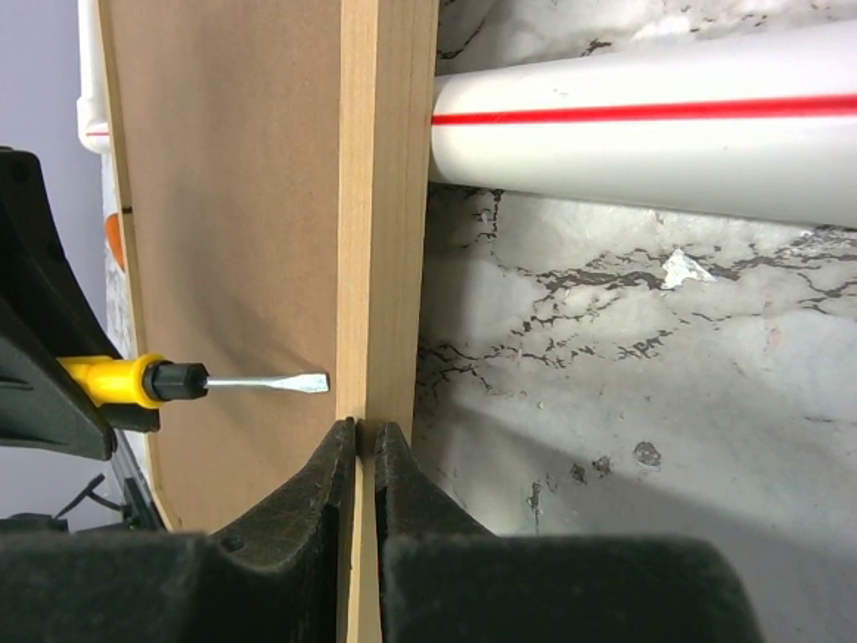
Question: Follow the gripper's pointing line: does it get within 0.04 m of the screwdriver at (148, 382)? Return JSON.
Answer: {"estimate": false}

